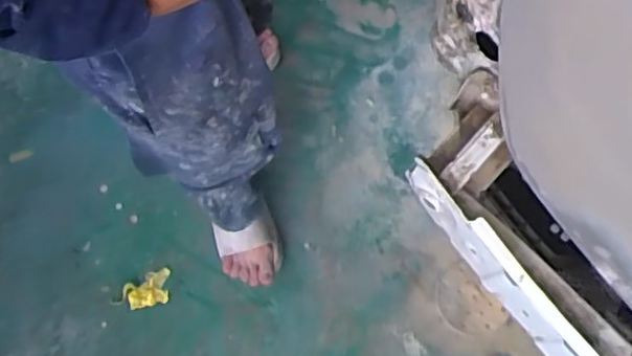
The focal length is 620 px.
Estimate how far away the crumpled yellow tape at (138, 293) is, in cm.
120.7
